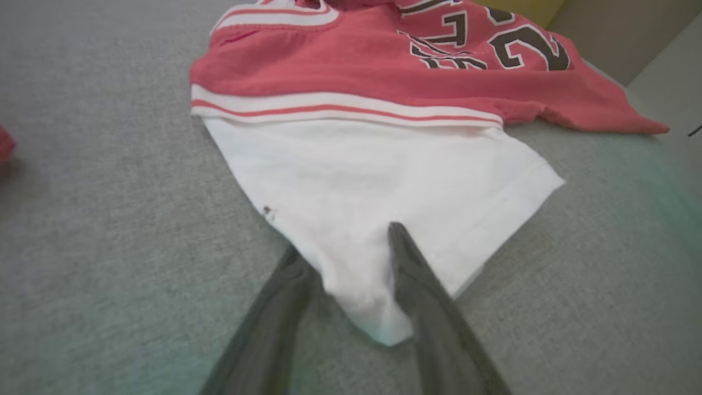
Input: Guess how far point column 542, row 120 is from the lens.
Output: approximately 192 millimetres
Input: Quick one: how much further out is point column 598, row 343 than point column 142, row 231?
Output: approximately 27 millimetres
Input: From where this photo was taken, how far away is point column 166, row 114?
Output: approximately 111 millimetres
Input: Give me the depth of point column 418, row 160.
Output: approximately 129 millimetres
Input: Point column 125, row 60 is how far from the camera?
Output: approximately 127 millimetres
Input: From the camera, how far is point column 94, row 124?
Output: approximately 100 millimetres
